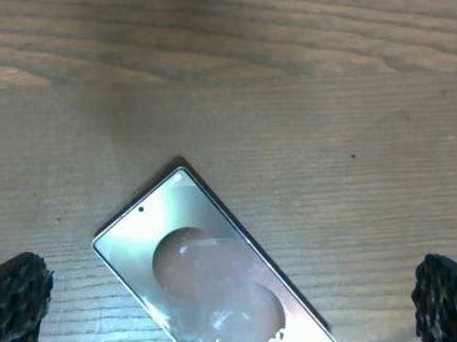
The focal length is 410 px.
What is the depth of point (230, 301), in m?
0.262
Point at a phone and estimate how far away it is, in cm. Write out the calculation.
Position in the image: (175, 246)
Edges: (167, 333), (261, 251)
Span in pixels = √((261 − 167)² + (333 − 251)²) = 125 px
Physical span ≈ 7.9 cm
Distance = focal length × physical span / span in pixels = 410 × 7.9 / 125 = 25.9 cm
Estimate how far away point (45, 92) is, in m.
0.263
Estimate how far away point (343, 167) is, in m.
0.293
